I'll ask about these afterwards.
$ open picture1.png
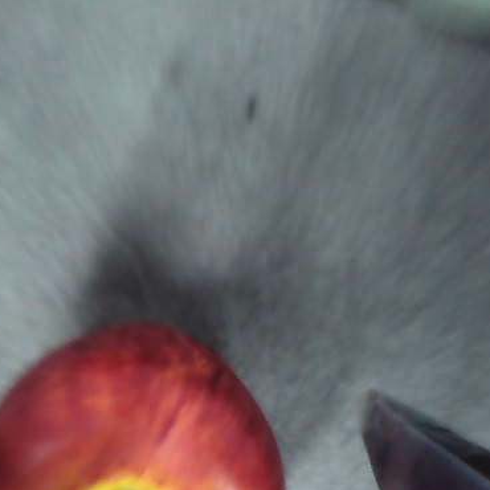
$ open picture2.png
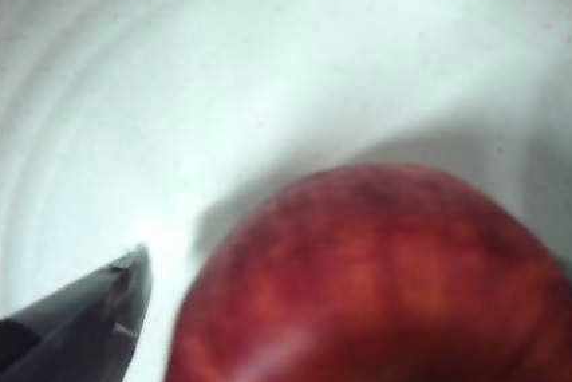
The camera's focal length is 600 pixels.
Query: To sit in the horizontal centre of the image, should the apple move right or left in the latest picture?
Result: Left
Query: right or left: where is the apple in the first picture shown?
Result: Left
